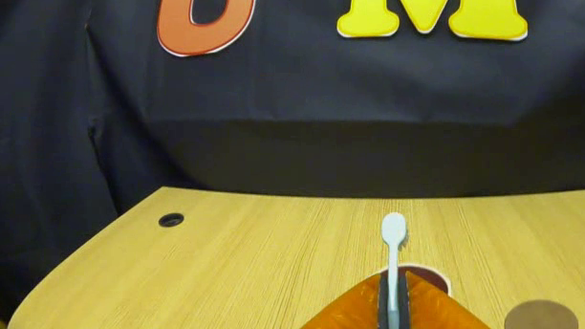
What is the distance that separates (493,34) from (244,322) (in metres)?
0.612

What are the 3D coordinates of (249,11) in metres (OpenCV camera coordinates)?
(-0.106, -0.320, 0.519)

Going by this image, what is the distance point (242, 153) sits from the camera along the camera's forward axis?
0.604 metres

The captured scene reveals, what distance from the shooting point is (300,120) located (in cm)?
53.6

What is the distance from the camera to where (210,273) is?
1.314ft

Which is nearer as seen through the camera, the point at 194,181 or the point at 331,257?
the point at 331,257

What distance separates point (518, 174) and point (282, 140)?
0.457 m

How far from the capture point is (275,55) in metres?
0.526

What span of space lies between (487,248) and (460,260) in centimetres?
5.3

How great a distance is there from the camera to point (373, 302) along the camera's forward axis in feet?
0.378

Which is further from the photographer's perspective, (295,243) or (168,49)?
(168,49)

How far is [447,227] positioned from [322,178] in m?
0.251

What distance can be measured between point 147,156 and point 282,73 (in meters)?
0.412

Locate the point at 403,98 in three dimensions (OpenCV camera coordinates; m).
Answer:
(0.181, -0.125, 0.472)

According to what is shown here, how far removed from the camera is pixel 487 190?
49.4cm

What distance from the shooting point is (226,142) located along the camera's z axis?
604 mm

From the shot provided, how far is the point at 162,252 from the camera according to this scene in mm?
451

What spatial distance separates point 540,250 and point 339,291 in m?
0.295

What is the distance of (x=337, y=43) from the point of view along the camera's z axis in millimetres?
487

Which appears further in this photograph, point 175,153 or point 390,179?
point 175,153

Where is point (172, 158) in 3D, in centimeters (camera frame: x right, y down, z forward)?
(-28.2, -1.3, 67.1)
